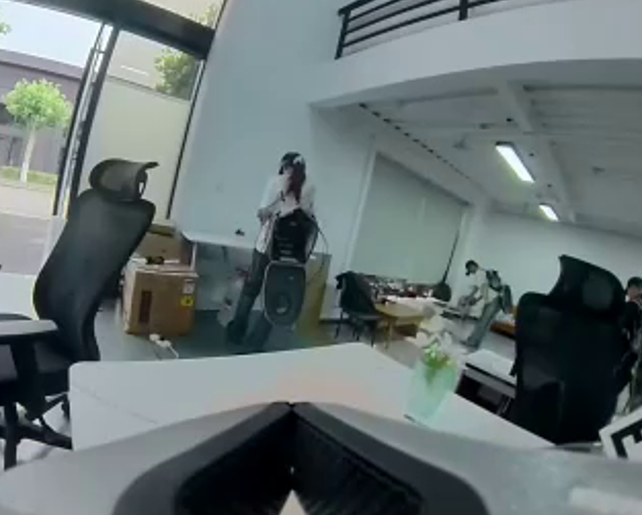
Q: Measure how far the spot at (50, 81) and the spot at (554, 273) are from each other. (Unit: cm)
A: 667.8
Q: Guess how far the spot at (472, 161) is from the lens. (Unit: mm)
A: 4120
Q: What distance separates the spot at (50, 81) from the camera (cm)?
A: 186.0
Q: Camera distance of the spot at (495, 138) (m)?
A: 3.038
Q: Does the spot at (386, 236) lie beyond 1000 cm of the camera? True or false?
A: false
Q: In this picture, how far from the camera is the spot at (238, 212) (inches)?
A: 112.3
